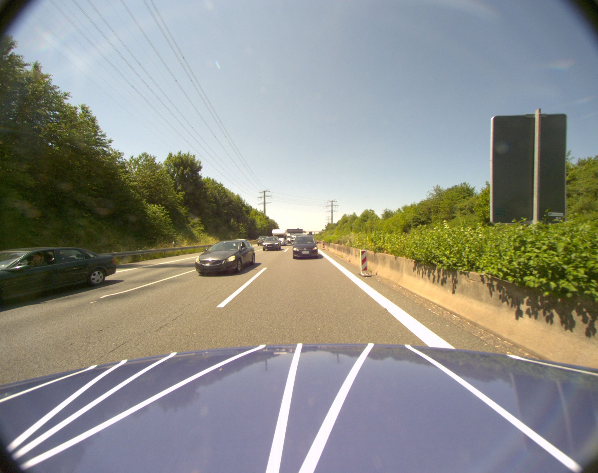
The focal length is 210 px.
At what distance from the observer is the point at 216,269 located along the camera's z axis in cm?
845

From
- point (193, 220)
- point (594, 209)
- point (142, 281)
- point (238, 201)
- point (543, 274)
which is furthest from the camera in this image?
point (238, 201)

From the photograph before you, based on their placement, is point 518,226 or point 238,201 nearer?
point 518,226

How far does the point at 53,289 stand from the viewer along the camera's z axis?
604cm

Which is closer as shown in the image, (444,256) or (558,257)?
(558,257)

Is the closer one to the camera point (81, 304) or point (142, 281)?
point (81, 304)

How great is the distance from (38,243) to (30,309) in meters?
13.3

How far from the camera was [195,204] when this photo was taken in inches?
1770

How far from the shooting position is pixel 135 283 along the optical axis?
816 centimetres

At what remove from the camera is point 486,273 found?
10.5 ft

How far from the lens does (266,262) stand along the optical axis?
13749 millimetres

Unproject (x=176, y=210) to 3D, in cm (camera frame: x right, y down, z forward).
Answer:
(-1959, -448, 3318)

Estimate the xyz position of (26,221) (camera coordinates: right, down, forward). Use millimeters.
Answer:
(-16722, -1080, 12829)

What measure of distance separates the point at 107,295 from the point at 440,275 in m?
9.10

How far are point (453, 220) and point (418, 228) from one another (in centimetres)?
1172

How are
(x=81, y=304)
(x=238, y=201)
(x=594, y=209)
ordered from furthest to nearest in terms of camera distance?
(x=238, y=201)
(x=594, y=209)
(x=81, y=304)

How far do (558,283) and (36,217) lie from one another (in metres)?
25.4

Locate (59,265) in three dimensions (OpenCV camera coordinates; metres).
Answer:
(-8.20, 0.91, 7.15)

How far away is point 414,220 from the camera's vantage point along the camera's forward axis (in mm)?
48766

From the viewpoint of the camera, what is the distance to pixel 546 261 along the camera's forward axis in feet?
7.92

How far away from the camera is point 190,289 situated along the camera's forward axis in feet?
23.1

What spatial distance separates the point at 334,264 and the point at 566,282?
31.6 feet

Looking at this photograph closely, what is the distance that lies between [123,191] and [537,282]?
28.2 meters
